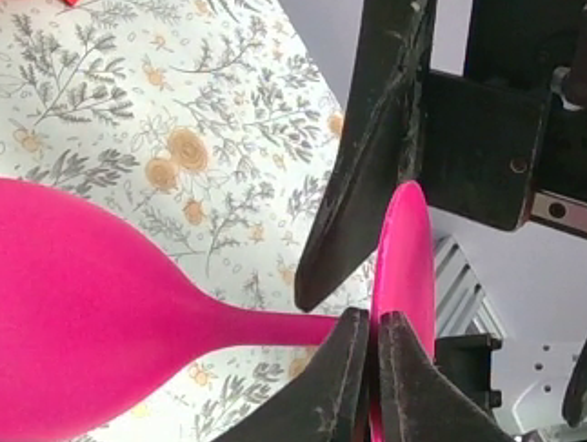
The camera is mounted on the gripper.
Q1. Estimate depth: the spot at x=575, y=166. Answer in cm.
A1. 23 centimeters from the camera.

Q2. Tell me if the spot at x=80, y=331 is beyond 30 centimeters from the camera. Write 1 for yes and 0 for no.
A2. 0

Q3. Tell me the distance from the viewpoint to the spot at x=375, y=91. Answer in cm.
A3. Looks like 21 centimeters.

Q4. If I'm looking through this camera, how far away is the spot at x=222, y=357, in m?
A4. It's about 0.55 meters away.

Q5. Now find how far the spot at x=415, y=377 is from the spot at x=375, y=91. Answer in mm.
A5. Roughly 121 millimeters in a straight line.

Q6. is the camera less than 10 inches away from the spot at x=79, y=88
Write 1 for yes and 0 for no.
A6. 0

